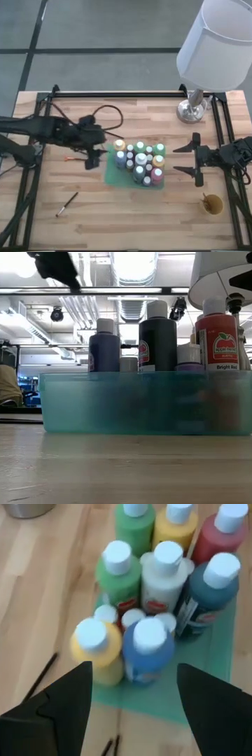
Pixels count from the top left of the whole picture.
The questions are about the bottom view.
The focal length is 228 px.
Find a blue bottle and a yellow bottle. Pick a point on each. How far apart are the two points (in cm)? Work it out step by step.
Blue bottle: pixel (148, 647), depth ≈ 18.6 cm
Yellow bottle: pixel (97, 647), depth ≈ 19.4 cm
Offset in the image plane ≈ 4.2 cm
Depth offset = 19.4 - 18.6 = 0.8 cm
Distance = √(offset in the image plane² + depth offset²) = √(4.2² + 0.8²) = 4.3 cm
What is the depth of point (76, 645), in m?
0.217
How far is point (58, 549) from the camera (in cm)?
43.1
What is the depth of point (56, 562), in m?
0.421
